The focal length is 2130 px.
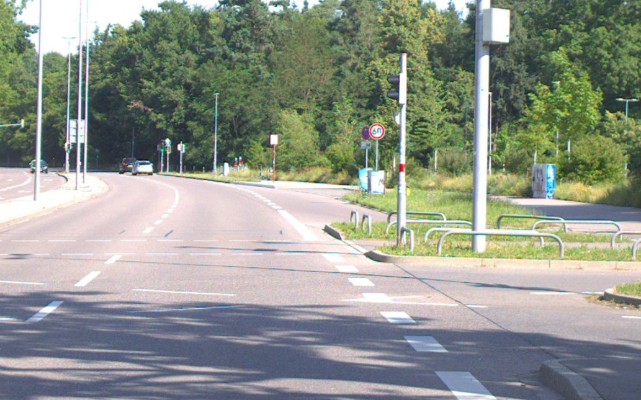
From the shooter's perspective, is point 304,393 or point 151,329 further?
point 151,329

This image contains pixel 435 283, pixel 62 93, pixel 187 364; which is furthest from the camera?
pixel 62 93

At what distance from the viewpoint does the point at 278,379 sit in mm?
14877

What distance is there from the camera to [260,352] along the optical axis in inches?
666

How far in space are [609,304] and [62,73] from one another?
53065mm

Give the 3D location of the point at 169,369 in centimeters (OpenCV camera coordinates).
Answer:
(-109, 122, 1533)

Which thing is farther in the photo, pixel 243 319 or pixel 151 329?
pixel 243 319

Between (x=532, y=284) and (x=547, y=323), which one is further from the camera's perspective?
(x=532, y=284)

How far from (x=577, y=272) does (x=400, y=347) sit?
1292 cm

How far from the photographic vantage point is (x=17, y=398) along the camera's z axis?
13.3m

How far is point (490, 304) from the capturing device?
22.7 m

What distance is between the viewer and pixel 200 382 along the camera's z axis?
47.5 ft

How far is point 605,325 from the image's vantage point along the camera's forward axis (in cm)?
2041

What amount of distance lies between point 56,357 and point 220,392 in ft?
8.04

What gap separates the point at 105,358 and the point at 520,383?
3305mm

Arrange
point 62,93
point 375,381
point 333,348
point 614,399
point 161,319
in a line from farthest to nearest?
point 62,93, point 161,319, point 333,348, point 375,381, point 614,399

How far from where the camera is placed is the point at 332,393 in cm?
1400

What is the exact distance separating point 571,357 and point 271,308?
5.40m

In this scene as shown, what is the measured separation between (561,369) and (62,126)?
199 feet

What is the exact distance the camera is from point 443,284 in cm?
2600

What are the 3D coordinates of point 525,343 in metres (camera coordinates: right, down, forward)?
(1.73, 1.21, 17.94)

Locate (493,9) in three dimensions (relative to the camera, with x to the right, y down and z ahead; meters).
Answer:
(2.68, -2.93, 32.92)

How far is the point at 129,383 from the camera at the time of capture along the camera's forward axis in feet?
47.1
